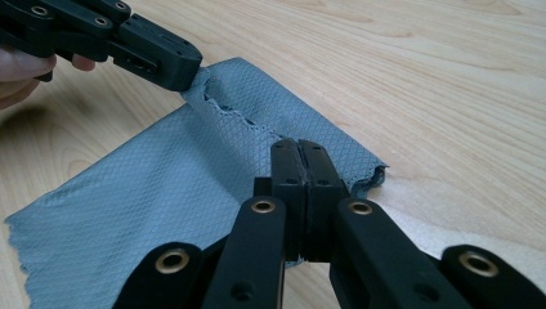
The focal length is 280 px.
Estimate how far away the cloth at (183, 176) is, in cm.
14.2
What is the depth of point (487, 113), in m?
0.151
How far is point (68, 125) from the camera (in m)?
0.193
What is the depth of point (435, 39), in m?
0.192
